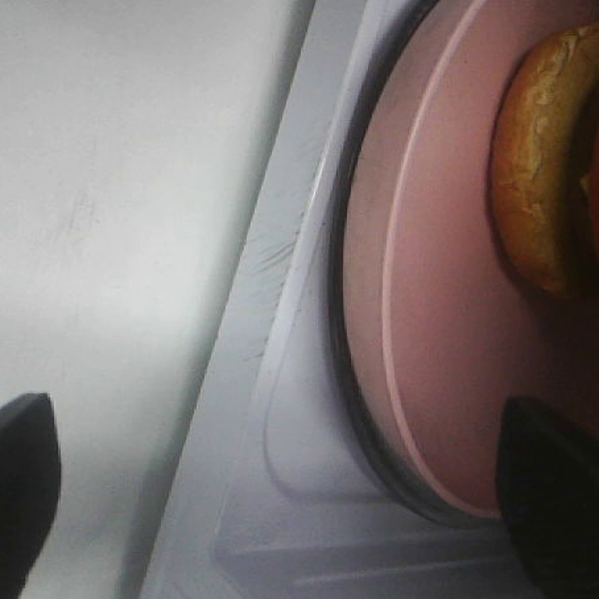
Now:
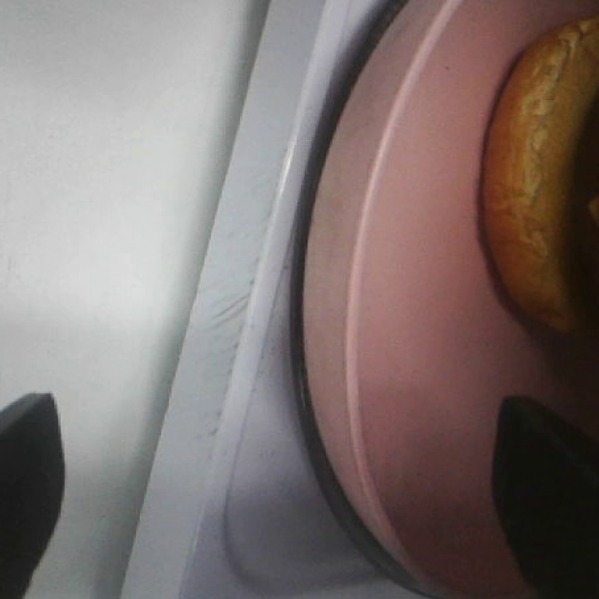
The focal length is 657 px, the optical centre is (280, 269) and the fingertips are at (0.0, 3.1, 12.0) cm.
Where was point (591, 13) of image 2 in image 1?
[588, 21]
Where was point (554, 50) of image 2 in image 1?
[555, 50]
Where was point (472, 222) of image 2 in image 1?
[480, 195]
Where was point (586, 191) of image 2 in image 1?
[578, 170]
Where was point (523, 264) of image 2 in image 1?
[523, 231]
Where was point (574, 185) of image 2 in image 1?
[569, 165]
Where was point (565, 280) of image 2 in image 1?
[557, 248]
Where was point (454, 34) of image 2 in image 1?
[473, 31]
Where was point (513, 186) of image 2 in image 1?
[518, 164]
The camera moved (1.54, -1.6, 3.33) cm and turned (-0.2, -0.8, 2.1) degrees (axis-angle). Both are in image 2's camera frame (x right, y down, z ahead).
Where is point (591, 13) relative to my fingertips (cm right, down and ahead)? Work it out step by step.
Match in image 1: (588, 21)
Lens distortion: small
With the camera's turn undone = (588, 21) rotated by (0.2, 0.8, -2.1) degrees = (590, 5)
Shift in y = 5 - 13 = -8 px, too small to triangulate
Estimated depth: about 22.8 cm
Right of the camera = (x - centre x) * depth / focal length = (591 - 280) * 22.8 / 657 = 10.8 cm
Down from the camera = (y - centre y) * depth / focal length = (13 - 269) * 22.8 / 657 = -8.9 cm
Offset = (right, down, depth) - fingertips = (10.8, -8.9, 22.8) - (0.0, 3.1, 12.0) = (10.8, -12.0, 10.8) cm
If I closed now, would that point be between the fingertips? no
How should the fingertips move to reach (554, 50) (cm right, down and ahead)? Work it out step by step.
Match in image 1: (555, 50)
Lens distortion: small
With the camera's turn undone = (555, 50) rotated by (0.2, 0.8, -2.1) degrees = (558, 36)
Shift in y = 36 - 50 = -14 px
Pixels from centre = 36 - 269 = -233 px
Depth = (focal length * move down - pixels from centre * move ahead) / shift = (657 * (-1.6) - (-233) * 3.33) / (-14) = (-1051.2 - (-775.89)) / (-14) = -275.31 / (-14) = 19.7 cm
Right of the camera = (x - centre x) * depth / focal length = (554 - 280) * 19.7 / 657 = 8.2 cm
Down from the camera = (y - centre y) * depth / focal length = (50 - 269) * 19.7 / 657 = -6.6 cm
Offset = (right, down, depth) - fingertips = (8.2, -6.6, 19.7) - (0.0, 3.1, 12.0) = (8.2, -9.7, 7.7) cm
If I closed now, would that point be between the fingertips? no
